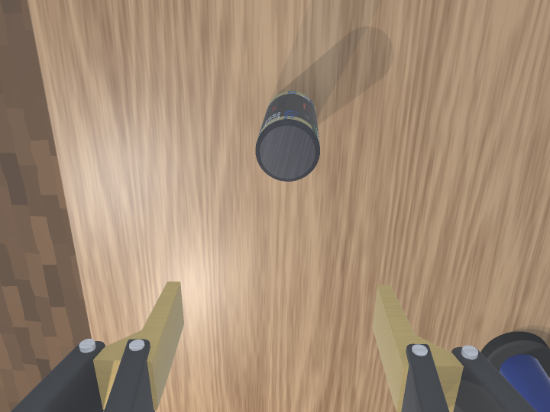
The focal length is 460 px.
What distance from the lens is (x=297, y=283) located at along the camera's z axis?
58.3 cm

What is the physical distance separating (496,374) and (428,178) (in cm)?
40.9

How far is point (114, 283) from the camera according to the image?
1.963ft

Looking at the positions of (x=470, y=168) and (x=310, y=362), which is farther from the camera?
(x=310, y=362)

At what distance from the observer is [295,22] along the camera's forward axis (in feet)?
1.501

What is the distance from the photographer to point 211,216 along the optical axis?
551 millimetres

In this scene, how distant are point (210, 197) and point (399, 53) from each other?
0.851 feet

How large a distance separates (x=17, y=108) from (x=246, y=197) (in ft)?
3.318

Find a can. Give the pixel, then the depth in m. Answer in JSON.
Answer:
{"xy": [289, 137], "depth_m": 0.368}

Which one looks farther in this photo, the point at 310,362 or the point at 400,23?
the point at 310,362

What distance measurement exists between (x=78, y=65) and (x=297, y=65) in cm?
23.1

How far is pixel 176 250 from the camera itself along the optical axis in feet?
1.880

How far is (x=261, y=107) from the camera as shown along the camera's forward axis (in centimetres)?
49.4

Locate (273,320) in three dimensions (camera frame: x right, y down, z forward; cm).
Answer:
(-0.2, 15.2, 60.9)

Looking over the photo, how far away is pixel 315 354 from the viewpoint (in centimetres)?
62.8

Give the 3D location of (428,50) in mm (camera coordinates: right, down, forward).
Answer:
(153, -155, 462)

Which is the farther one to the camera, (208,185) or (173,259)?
(173,259)

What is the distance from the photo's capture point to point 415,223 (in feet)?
1.773
